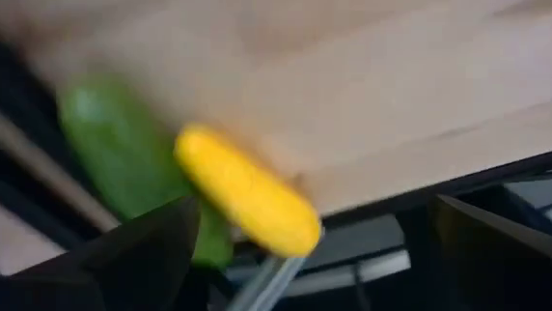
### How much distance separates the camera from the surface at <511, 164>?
~23.8 cm

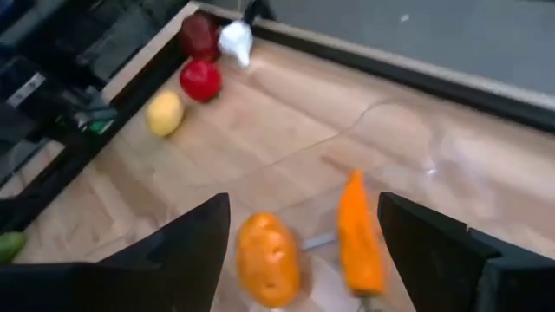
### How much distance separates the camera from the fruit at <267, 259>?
~27.3 cm

